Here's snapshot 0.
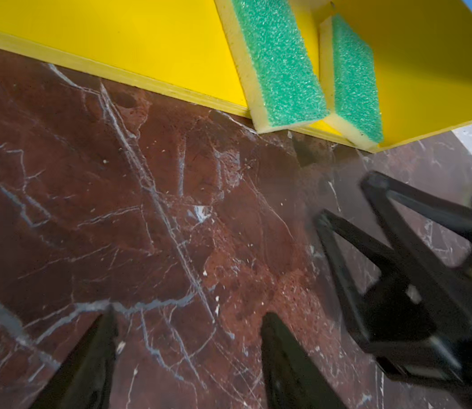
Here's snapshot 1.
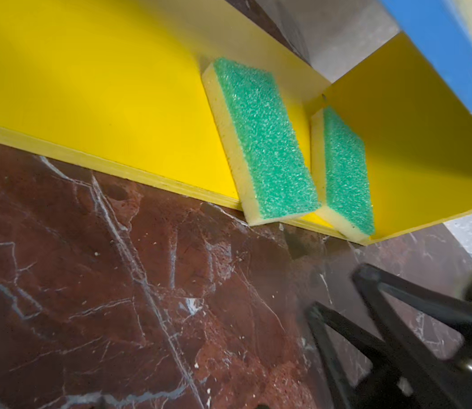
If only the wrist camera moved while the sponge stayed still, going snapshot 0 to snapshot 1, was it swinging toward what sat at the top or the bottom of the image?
the top

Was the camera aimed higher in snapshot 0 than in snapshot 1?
no

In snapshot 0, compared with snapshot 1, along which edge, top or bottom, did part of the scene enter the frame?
bottom

